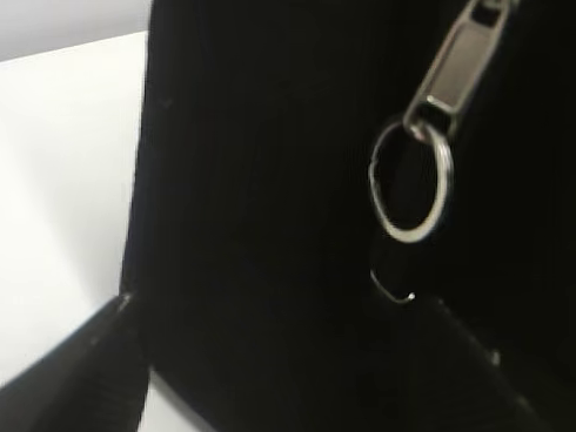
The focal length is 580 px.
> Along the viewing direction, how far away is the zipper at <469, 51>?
It's roughly 9.9 cm from the lens.
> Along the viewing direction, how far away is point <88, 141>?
It's roughly 26.2 cm from the lens.
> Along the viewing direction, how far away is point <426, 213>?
It's roughly 11.4 cm from the lens.
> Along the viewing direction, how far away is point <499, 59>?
It's roughly 9.9 cm from the lens.
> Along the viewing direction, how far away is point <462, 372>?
It's roughly 9.6 cm from the lens.
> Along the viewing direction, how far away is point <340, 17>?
It's roughly 10.8 cm from the lens.
